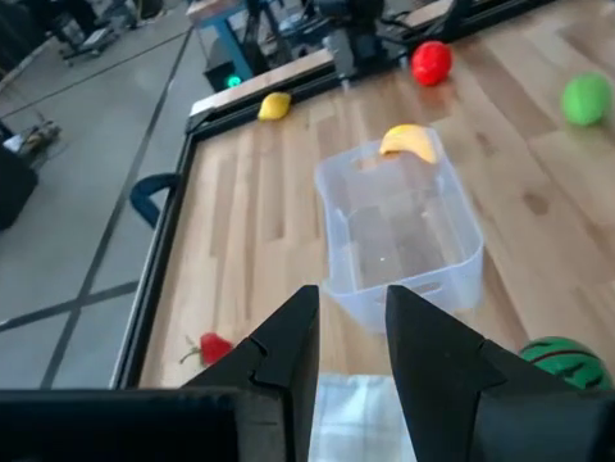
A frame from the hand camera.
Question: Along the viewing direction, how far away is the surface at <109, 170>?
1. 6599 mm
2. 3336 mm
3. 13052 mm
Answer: 2.

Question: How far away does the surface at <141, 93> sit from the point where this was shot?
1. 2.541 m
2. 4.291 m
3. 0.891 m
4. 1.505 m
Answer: 2.

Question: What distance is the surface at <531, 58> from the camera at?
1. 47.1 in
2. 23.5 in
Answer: 2.

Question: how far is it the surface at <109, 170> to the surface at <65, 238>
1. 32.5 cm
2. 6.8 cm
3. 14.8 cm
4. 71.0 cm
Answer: 4.

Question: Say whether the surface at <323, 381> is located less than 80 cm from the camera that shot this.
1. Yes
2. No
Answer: 1.

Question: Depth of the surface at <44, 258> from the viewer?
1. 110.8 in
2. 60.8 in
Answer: 1.

